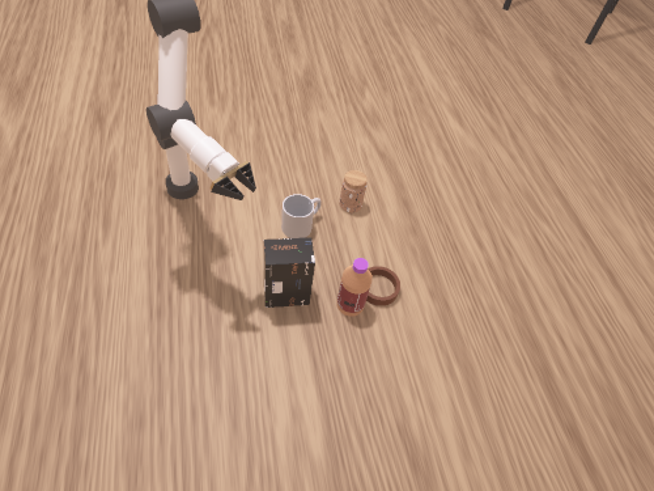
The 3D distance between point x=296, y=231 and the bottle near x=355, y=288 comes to 25.2cm.
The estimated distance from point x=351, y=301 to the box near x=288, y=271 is 15.5cm.
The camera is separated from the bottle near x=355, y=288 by 98.6cm.
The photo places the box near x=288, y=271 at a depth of 96.5cm.
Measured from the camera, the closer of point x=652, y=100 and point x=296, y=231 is point x=296, y=231.
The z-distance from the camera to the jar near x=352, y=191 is 119.7cm.
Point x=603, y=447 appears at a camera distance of 93.9cm.
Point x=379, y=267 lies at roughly 113.0cm from the camera.
